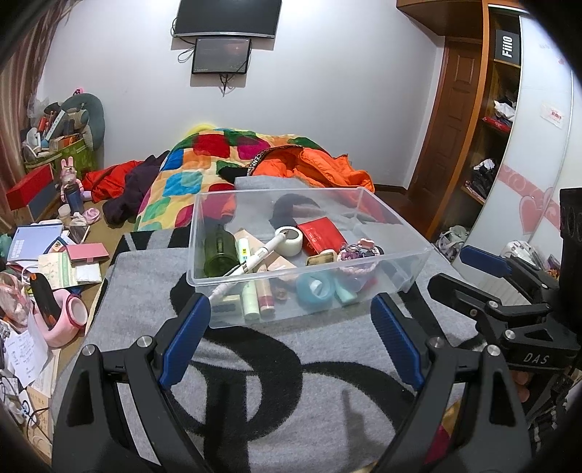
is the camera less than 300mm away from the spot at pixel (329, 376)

yes

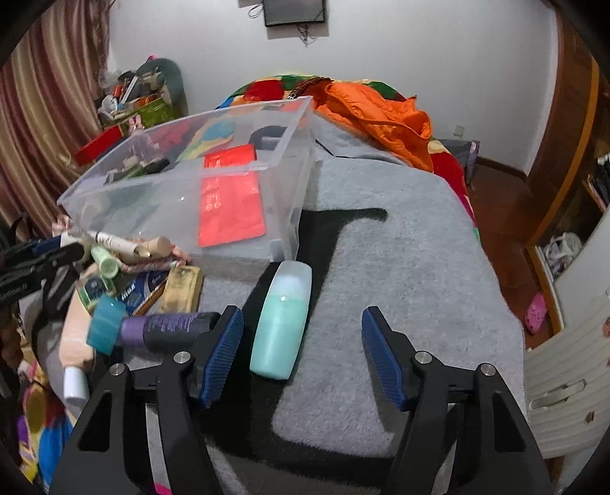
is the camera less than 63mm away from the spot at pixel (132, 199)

no

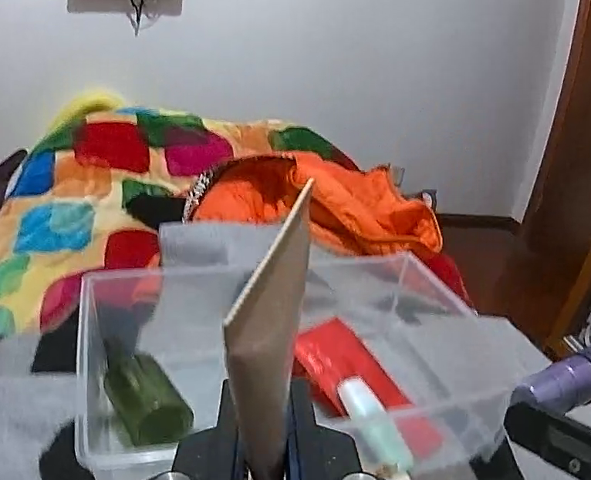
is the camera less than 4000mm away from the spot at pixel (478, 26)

yes

